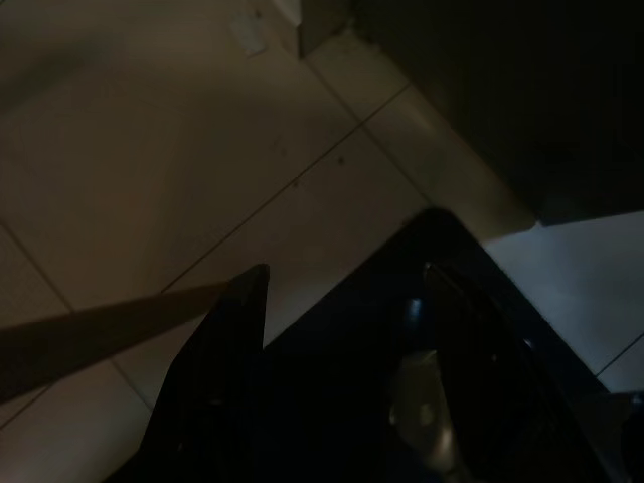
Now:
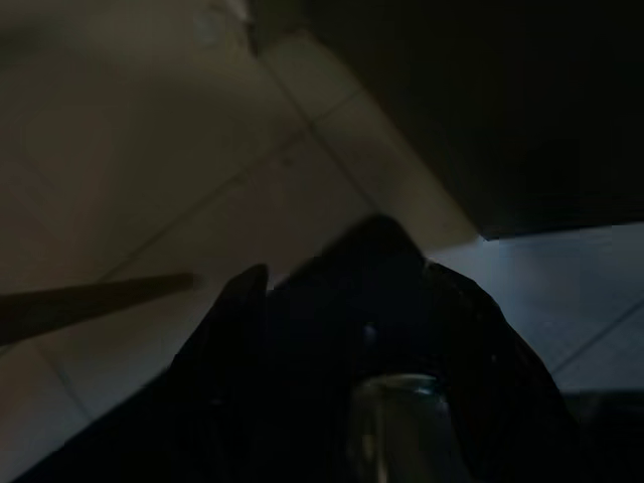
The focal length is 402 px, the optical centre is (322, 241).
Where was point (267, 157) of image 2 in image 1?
[320, 158]
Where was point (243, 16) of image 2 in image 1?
[293, 19]
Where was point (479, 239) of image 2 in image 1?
[537, 227]
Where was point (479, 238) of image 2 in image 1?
[537, 226]
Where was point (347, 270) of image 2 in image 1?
[408, 264]
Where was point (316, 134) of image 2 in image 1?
[367, 132]
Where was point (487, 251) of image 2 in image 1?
[545, 237]
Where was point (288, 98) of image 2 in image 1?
[337, 98]
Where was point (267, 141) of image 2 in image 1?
[319, 142]
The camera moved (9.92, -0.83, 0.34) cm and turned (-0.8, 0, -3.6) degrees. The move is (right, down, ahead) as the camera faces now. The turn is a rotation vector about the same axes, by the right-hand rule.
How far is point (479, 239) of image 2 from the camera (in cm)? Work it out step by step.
In image 1: (537, 227)
Lens distortion: small
Corrected for the turn = (537, 227) rotated by (0.8, 0, 3.6) degrees = (538, 235)
Disparity in x = 538 - 479 = 59 px
Pixels from centre = 538 - 322 = 216 px
Depth = (focal length × move right - pixels from centre × move ahead) / disparity = (402 × 9.92 - 216 × 0.34) / 59 = (3987.84 - 73.44) / 59 = 3914.4 / 59 = 66.3 cm
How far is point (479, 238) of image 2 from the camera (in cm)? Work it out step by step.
In image 1: (537, 226)
Lens distortion: small
Corrected for the turn = (537, 226) rotated by (0.8, 0, 3.6) degrees = (538, 234)
Disparity in x = 538 - 479 = 59 px
Pixels from centre = 538 - 322 = 216 px
Depth = (focal length × move right - pixels from centre × move ahead) / disparity = (402 × 9.92 - 216 × 0.34) / 59 = (3987.84 - 73.44) / 59 = 3914.4 / 59 = 66.3 cm
